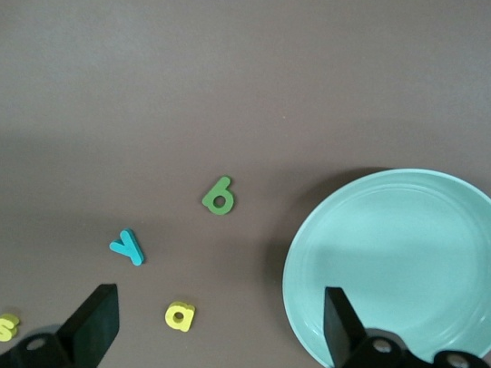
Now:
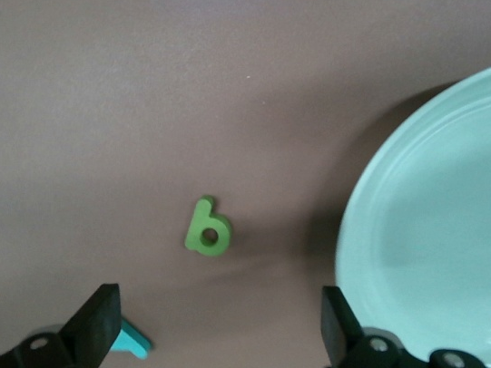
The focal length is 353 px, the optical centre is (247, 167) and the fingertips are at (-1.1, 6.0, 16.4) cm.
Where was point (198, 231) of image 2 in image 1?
[214, 195]
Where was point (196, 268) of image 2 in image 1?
[200, 218]
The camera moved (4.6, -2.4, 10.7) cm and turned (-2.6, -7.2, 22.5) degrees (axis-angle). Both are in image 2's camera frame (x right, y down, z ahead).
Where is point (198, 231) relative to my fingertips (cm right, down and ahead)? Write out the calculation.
In image 1: (214, 195)
Lens distortion: small
With the camera's turn undone = (214, 195) rotated by (2.6, 7.2, -22.5) degrees = (267, 181)
Shift in x = 267 − 198 = 69 px
Pixels from centre = 267 − 247 = 20 px
Depth = (focal length × move right − pixels from centre × move ahead) / shift = (353 × 4.6 − 20 × 10.7) / 69 = (1623.8 − 214) / 69 = 1409.8 / 69 = 20.4 cm
Right of the camera = (x − centre x) × depth / focal length = (198 − 247) × 20.4 / 353 = -2.8 cm
Down from the camera = (y − centre y) × depth / focal length = (231 − 167) × 20.4 / 353 = 3.7 cm
From the fingertips = (right, down, depth) − fingertips = (-2.8, 3.7, 20.4) − (-1.1, 6.0, 16.4) = (-1.7, -2.3, 4.0) cm
Would the fingertips close on that exact spot? no
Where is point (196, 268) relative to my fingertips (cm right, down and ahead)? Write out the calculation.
In image 1: (200, 218)
Lens distortion: small
With the camera's turn undone = (200, 218) rotated by (2.6, 7.2, -22.5) degrees = (263, 207)
Shift in x = 263 − 196 = 67 px
Pixels from centre = 263 − 247 = 16 px
Depth = (focal length × move right − pixels from centre × move ahead) / shift = (353 × 4.6 − 16 × 10.7) / 67 = (1623.8 − 171.2) / 67 = 1452.6 / 67 = 21.7 cm
Right of the camera = (x − centre x) × depth / focal length = (196 − 247) × 21.7 / 353 = -3.1 cm
Down from the camera = (y − centre y) × depth / focal length = (268 − 167) × 21.7 / 353 = 6.2 cm
From the fingertips = (right, down, depth) − fingertips = (-3.1, 6.2, 21.7) − (-1.1, 6.0, 16.4) = (-2.0, 0.2, 5.3) cm
Would the fingertips close on that exact spot? no
